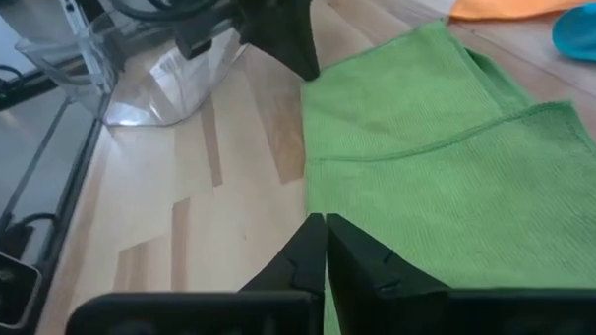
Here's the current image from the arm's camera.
what is distance between the spot at <244, 276> and the spot at <50, 276>
I need it in mm. Answer in a sentence.

They're about 159 mm apart.

Give me the direct distance from the spot at <241, 73> to the spot at <232, 72>. I need it in mm. Tell me briefly.

~15 mm

What distance is there between the spot at <101, 198> and the spot at <341, 112>? I need it in mm. Tell me briefly.

approx 227 mm

How far is the spot at <341, 112> from where the picture was taken? I need it in mm. Tell me briefly.

Approximately 270 mm.

